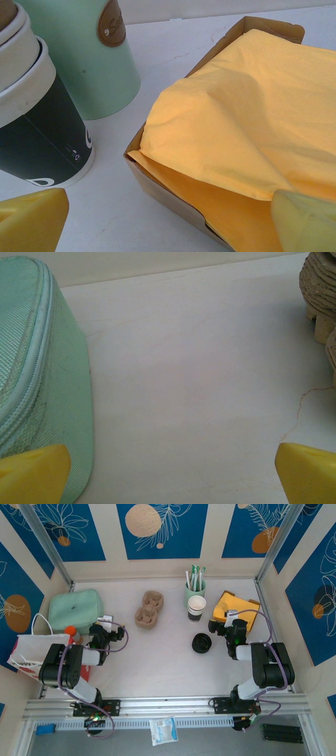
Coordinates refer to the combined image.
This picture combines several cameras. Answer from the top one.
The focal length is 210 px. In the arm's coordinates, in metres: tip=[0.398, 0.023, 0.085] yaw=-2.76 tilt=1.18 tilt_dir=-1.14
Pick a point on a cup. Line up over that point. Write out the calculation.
Cup: pixel (37, 131)
Going straight down, the gripper lands at: (182, 237)
Offset right in the picture ≈ -0.089 m
Offset up in the picture ≈ 0.050 m
Picture right, in the arm's axes = (cos(yaw), sin(yaw)) = (cos(-2.76), sin(-2.76)) = (-0.928, -0.372)
Picture up, in the arm's axes = (-sin(yaw), cos(yaw)) = (0.372, -0.928)
Move = offset right × picture right + offset up × picture up = -0.089 × (-0.928, -0.372) + 0.050 × (0.372, -0.928) = (0.101, -0.013) m
New position = tip + move = (0.398, 0.023) + (0.101, -0.013) = (0.499, 0.010) m
Length of the move = √(0.101² + (-0.013)²) = 0.102 m
Lined up before moving (within 0.02 m)? 0.102 ≥ 0.02, so no
